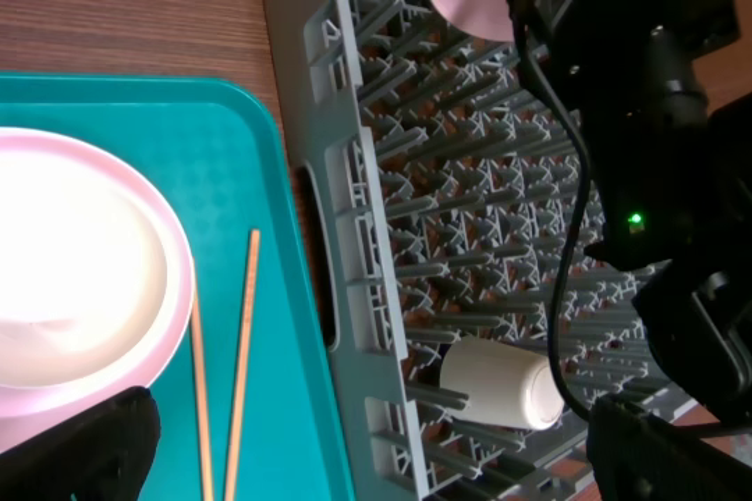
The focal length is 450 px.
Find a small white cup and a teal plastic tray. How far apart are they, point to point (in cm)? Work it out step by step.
Small white cup: pixel (492, 370), depth ≈ 36.9 cm
Teal plastic tray: pixel (185, 127), depth ≈ 33.9 cm
Difference across the image ≈ 30.5 cm
Depth difference = 36.9 - 33.9 = 3.0 cm
Total distance = √(difference across the image² + depth difference²) = √(30.5² + 3.0²) = 30.6 cm
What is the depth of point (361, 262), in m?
0.34
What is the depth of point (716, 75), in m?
0.74
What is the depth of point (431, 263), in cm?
42.5
